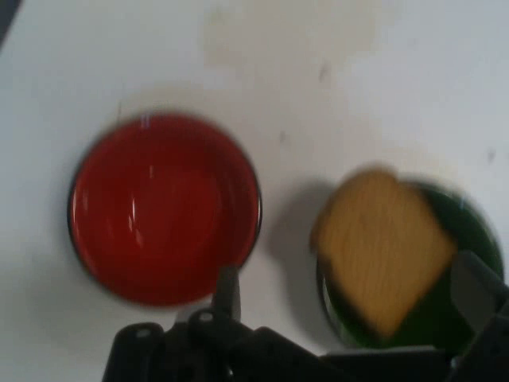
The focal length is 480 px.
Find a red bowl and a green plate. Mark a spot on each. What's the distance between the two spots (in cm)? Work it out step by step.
Red bowl: at (165, 206), depth ~ 43.7 cm
Green plate: at (435, 324), depth ~ 40.9 cm
Gap across the image ~ 25.4 cm
Depth gap = 43.7 - 40.9 = 2.8 cm
Distance = sqrt(gap across the image**2 + depth gap**2) = sqrt(25.4**2 + 2.8**2) = 25.6 cm
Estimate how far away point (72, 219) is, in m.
0.408
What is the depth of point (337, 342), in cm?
44.5
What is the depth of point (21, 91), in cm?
45.2
